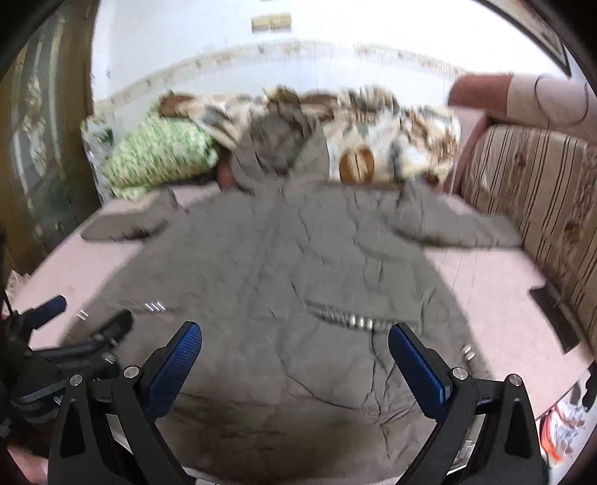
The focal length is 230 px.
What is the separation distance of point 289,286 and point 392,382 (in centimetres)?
16.4

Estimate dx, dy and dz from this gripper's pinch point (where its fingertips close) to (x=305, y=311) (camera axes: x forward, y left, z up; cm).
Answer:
(11.5, -1.0, -2.2)

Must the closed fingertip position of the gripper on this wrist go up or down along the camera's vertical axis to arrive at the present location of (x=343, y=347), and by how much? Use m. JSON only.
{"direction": "down", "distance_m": 0.050}

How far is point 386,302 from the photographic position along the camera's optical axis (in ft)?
0.804

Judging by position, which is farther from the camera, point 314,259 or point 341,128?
point 341,128

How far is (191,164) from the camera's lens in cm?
61.3

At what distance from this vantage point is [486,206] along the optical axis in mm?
511

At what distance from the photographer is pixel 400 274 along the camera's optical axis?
28.0 cm

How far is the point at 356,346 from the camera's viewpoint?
206 mm

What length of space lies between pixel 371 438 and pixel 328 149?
68.4 centimetres

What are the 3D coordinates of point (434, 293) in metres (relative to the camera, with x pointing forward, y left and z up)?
(0.244, -0.172, -0.044)

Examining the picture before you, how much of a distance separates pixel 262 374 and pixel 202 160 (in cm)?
62.8

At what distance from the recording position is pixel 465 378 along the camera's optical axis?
58mm

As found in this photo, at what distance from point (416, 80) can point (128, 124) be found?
1.433 meters

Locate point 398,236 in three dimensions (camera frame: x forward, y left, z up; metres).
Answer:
(0.369, -0.179, 0.036)

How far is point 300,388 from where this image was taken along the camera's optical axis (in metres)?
0.174

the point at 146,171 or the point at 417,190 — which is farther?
the point at 146,171

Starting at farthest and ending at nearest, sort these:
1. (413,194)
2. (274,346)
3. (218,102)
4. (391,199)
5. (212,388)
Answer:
(218,102), (391,199), (413,194), (274,346), (212,388)

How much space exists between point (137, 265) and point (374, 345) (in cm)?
36.4

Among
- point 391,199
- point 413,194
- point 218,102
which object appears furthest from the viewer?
point 218,102

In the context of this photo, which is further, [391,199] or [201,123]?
[201,123]

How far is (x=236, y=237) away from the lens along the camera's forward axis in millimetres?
386

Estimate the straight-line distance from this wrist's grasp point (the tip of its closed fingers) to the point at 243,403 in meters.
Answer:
0.102

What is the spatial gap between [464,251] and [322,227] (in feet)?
0.988

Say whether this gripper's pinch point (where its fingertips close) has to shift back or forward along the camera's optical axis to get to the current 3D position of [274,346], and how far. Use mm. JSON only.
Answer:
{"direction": "forward", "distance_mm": 79}

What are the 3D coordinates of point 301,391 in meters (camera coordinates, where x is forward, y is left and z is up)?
(0.172, -0.005, -0.113)

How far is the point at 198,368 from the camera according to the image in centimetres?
18.5
